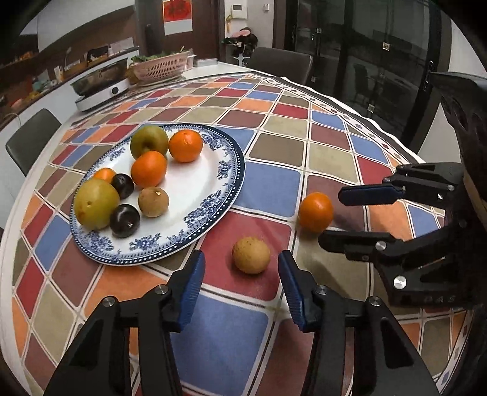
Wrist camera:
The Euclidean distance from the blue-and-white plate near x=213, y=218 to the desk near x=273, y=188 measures 3 inches.
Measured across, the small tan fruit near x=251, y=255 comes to 1 inch.
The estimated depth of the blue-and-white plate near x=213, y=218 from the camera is 6 inches.
